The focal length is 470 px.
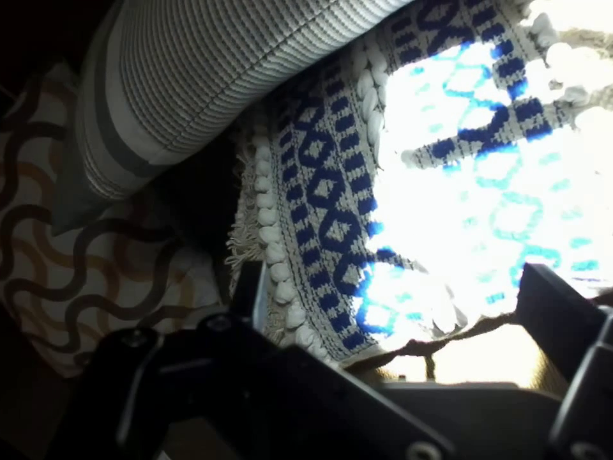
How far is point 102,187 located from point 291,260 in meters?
0.211

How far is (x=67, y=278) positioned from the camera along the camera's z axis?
2.393ft

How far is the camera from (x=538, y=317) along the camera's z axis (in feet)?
0.486

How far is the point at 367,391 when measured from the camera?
0.280 ft

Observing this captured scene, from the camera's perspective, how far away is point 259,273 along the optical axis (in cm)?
14.7

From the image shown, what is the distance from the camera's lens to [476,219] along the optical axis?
1.138ft

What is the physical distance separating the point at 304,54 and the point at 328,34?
27 mm

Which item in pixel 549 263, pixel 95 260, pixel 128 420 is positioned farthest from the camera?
pixel 95 260

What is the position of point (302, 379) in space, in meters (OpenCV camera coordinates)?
(-0.001, 0.028, 0.088)

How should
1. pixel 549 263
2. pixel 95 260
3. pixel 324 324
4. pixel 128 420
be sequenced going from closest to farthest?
pixel 128 420
pixel 549 263
pixel 324 324
pixel 95 260

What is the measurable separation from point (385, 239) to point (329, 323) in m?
0.088

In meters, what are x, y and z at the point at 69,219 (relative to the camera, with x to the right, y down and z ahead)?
(-0.287, -0.013, 0.563)

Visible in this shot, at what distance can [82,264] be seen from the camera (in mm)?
718

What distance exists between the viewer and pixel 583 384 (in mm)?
87

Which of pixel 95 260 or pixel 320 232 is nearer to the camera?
pixel 320 232

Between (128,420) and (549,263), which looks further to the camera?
(549,263)

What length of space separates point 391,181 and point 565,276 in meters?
0.143

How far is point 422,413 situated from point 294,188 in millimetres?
358

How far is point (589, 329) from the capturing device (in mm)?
124

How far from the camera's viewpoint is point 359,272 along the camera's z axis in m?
0.389

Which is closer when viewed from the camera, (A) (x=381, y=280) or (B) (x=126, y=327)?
(A) (x=381, y=280)

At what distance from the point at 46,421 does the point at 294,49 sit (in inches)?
33.63

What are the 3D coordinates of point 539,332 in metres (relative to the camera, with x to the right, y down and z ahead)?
(0.073, 0.032, 0.147)
